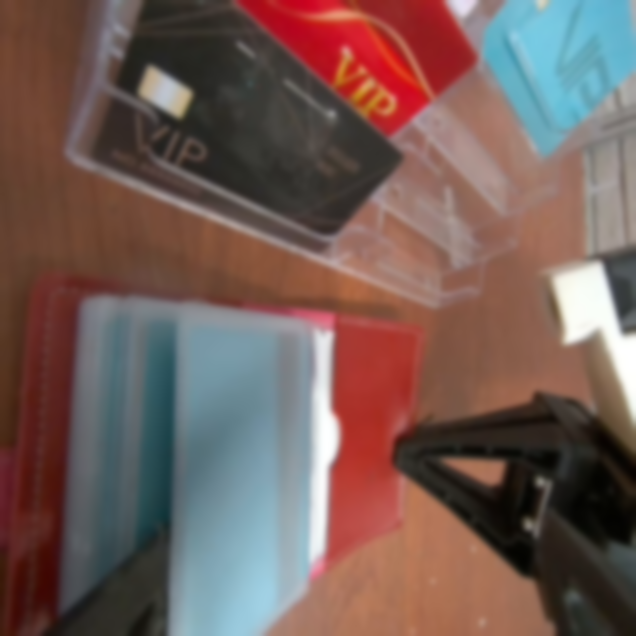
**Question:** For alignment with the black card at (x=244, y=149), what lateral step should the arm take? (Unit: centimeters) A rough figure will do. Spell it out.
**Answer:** Four centimetres left

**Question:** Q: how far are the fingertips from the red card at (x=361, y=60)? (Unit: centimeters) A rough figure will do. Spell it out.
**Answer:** Fourteen centimetres

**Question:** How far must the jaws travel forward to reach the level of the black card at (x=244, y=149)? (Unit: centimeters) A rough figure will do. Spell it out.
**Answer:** Six centimetres

